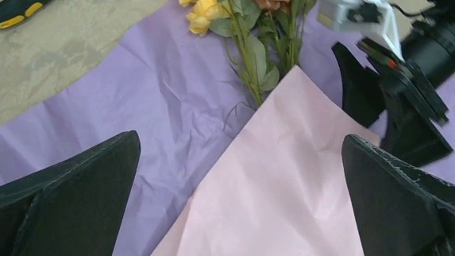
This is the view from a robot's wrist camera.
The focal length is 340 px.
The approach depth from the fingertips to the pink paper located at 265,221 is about 63 millimetres.
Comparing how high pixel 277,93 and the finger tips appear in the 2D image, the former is higher.
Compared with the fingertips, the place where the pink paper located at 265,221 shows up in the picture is lower.
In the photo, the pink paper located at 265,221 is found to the right of the gripper.
